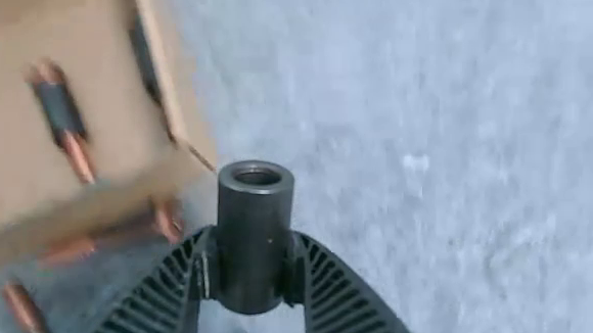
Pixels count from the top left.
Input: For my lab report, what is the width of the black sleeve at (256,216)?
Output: 1.8cm
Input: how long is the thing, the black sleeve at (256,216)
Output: 4.0cm
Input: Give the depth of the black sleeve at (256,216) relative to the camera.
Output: 11.1cm
